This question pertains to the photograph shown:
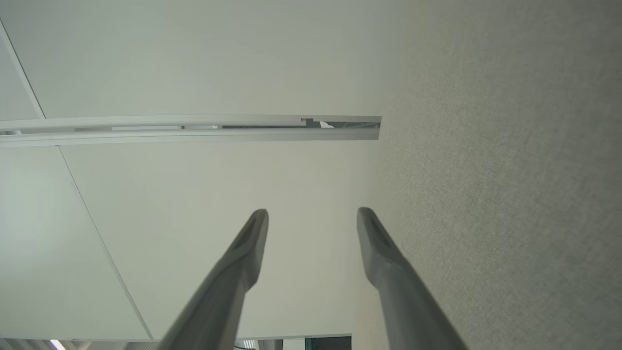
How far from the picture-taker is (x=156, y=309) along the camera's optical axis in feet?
3.275

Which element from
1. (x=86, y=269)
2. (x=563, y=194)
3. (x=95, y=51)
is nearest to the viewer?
(x=563, y=194)

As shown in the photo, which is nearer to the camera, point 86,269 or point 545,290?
point 545,290

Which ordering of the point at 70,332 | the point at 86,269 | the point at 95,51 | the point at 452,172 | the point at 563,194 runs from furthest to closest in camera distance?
the point at 70,332 > the point at 86,269 > the point at 95,51 > the point at 452,172 > the point at 563,194

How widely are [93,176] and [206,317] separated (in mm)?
947

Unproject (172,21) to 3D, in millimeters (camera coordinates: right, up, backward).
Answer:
(-339, 426, -573)

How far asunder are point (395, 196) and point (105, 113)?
0.808 metres

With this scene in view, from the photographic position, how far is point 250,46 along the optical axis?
60.6 centimetres

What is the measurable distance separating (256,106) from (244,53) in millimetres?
132

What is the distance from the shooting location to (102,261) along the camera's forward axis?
34.05 inches

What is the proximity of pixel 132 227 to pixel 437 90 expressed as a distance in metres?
0.970

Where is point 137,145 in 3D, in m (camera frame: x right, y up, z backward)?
(-0.514, 0.146, -0.705)

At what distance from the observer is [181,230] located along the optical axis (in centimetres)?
83.7

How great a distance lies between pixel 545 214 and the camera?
0.402 feet

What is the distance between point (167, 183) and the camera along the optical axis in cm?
76.0

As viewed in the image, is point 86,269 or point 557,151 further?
point 86,269

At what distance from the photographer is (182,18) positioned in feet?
1.873

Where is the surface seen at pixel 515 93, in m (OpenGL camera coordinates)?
(0.121, 0.059, -0.136)

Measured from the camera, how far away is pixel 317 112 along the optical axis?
689 millimetres

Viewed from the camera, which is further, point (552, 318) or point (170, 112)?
point (170, 112)

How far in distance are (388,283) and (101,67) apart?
34.09 inches

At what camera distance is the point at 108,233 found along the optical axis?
824 mm

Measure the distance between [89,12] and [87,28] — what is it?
0.037m
